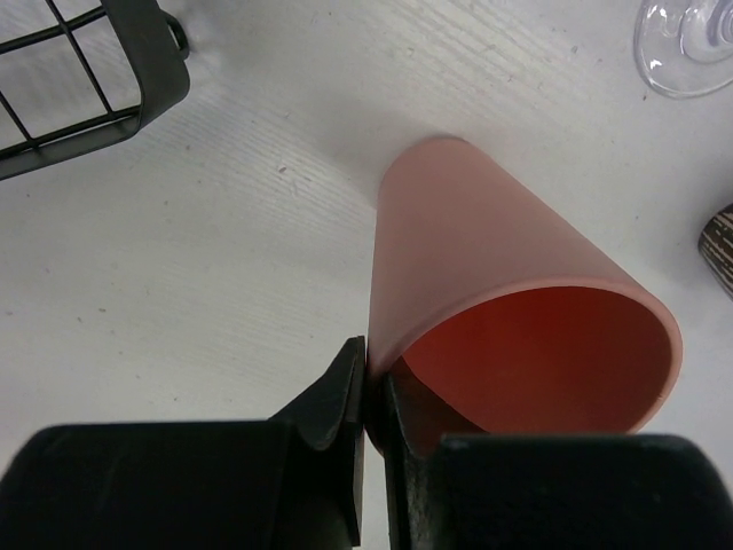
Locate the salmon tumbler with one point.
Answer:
(504, 297)

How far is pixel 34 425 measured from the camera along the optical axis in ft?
0.97

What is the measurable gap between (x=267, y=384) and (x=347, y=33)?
0.21 m

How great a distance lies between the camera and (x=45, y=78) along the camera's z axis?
7.27 inches

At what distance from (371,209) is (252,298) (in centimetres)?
8.5

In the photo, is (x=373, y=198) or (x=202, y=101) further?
(x=373, y=198)

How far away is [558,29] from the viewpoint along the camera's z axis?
0.19 metres

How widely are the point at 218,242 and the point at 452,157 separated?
0.13 meters

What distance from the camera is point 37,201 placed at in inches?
8.44

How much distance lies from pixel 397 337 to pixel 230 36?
15.2 cm

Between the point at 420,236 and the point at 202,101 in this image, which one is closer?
the point at 420,236

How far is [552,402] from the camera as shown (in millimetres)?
152

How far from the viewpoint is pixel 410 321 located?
106 mm

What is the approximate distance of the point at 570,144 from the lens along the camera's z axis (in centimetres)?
21.9

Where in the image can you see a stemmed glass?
(687, 46)

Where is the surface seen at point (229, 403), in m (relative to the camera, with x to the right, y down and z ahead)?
(-0.097, 0.081, 0.298)

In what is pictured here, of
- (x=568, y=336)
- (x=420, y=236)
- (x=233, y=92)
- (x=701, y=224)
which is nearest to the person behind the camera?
(x=420, y=236)

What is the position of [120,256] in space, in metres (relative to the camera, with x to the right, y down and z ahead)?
(-0.133, -0.014, 0.233)

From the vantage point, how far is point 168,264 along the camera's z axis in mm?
238
